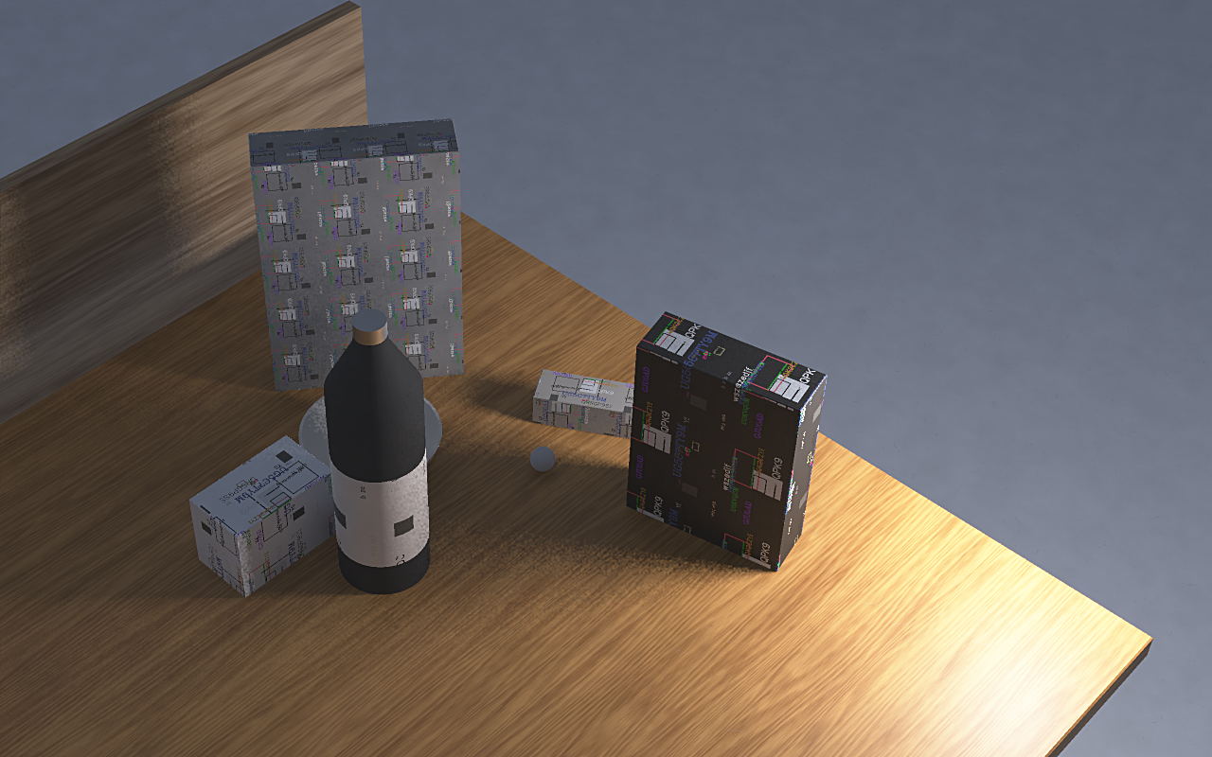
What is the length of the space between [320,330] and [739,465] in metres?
0.473

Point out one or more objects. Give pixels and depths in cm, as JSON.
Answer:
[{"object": "box", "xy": [360, 243], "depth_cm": 188.7}, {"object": "ball", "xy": [543, 459], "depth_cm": 191.5}]

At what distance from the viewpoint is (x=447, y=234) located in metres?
1.898

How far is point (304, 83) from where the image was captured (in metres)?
2.179

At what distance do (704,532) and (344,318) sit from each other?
43.2 cm

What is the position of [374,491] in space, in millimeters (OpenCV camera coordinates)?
(-209, 102, 1708)

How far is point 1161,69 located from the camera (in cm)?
374.9

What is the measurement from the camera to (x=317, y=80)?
2194 mm

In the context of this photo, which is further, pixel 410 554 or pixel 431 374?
pixel 431 374

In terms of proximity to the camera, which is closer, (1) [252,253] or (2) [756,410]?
(2) [756,410]

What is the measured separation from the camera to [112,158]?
2007 millimetres

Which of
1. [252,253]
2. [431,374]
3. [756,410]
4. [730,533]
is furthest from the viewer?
[252,253]

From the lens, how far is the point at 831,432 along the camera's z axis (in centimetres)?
296.8

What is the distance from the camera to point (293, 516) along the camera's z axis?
5.874 ft

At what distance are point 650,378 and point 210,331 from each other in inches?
22.14

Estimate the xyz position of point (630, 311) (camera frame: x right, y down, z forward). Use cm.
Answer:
(4.0, -11.1, 315.9)

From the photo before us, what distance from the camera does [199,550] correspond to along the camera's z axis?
181.7 centimetres

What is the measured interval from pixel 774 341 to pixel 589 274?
34.2 cm
